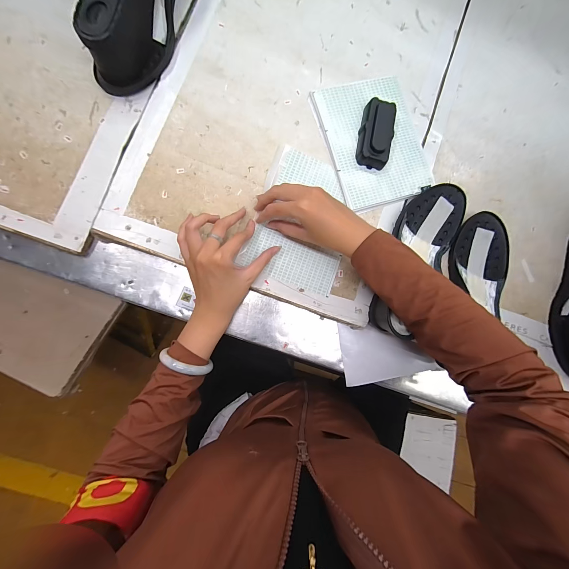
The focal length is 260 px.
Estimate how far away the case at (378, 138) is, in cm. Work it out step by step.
Opposite edges: (384, 100), (368, 169)
True size: about 11.2 cm
Size in pixels = sqrt((384 - 368)^2 + (169 - 100)^2) = 71 px
Depth = focal length * true size / size in pixels = 260 * 11.2 / 71 = 41.0 cm
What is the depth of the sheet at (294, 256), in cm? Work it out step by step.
Opposite edges: (242, 247), (332, 285)
True size: about 14.7 cm
Size in pixels = sqrt((332 - 242)^2 + (285 - 247)^2) = 98 px
Depth = focal length * true size / size in pixels = 260 * 14.7 / 98 = 39.0 cm
